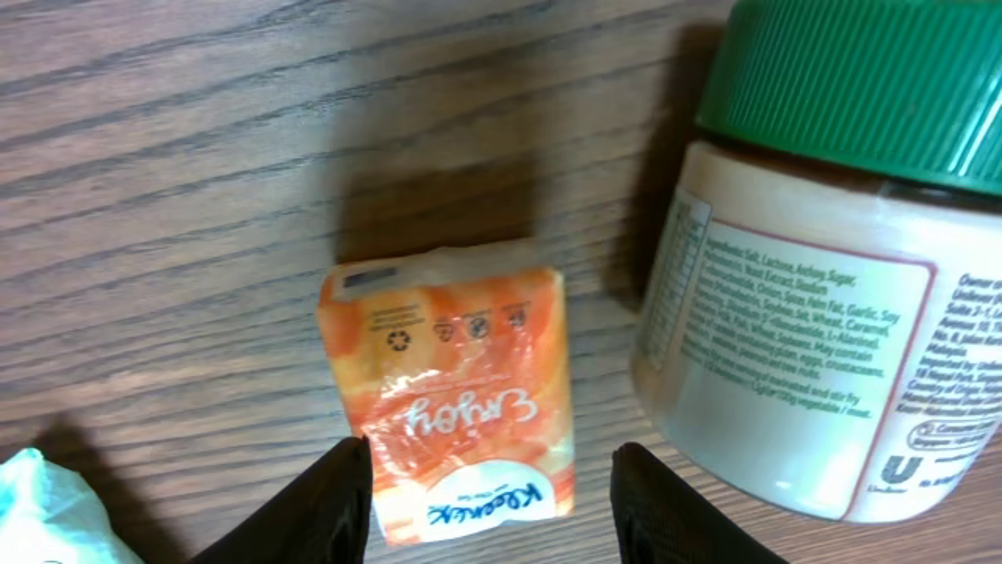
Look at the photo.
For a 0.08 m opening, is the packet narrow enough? yes
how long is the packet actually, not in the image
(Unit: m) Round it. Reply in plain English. Around 0.06 m long.
